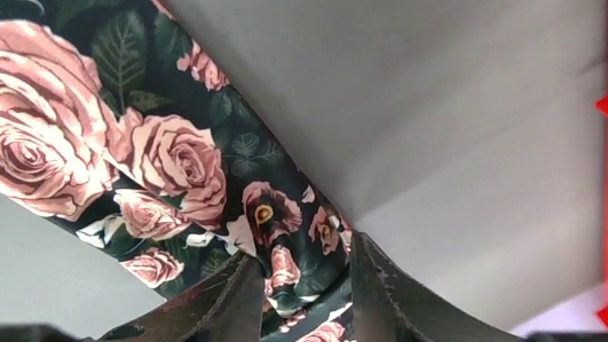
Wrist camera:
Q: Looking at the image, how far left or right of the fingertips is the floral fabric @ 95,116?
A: 4.3 cm to the left
